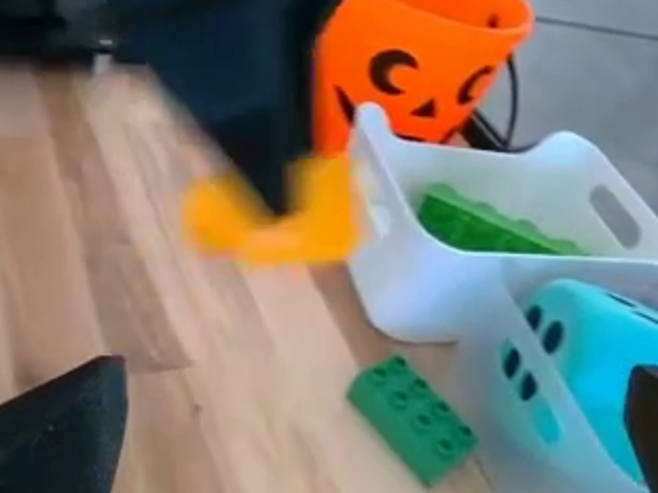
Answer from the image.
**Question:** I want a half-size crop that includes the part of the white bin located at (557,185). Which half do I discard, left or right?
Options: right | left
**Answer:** left

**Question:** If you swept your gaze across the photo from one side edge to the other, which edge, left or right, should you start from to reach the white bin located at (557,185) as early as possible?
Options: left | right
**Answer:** right

